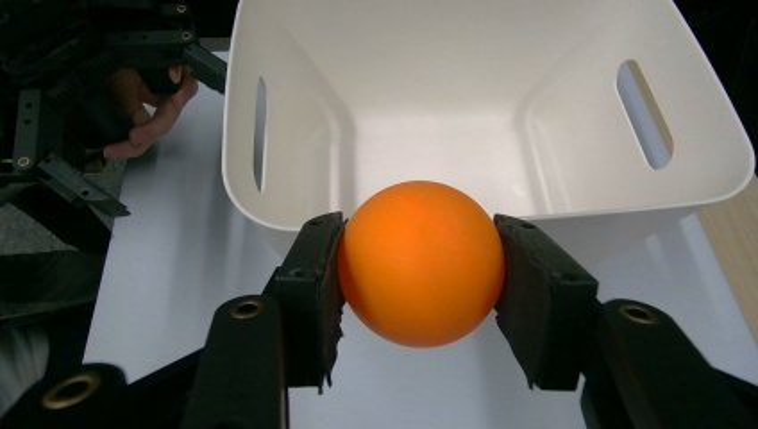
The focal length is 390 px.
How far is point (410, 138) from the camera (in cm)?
36.2
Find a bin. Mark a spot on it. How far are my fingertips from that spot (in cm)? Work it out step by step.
Where the fingertips would meet: pixel (408, 244), depth ≈ 11.2 cm
Bin: pixel (465, 108), depth ≈ 36.4 cm
Ahead = object depth − fingertip depth = 36.4 − 11.2 = 25.2 cm
Right of the fingertips ≈ 7.4 cm
Down from the fingertips ≈ -10.9 cm
Distance = √(ahead² + right² + down²) = √(25.2² + 7.4² + (-10.9)²) = 28.4 cm
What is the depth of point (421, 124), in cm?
36.8
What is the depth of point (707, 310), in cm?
30.1
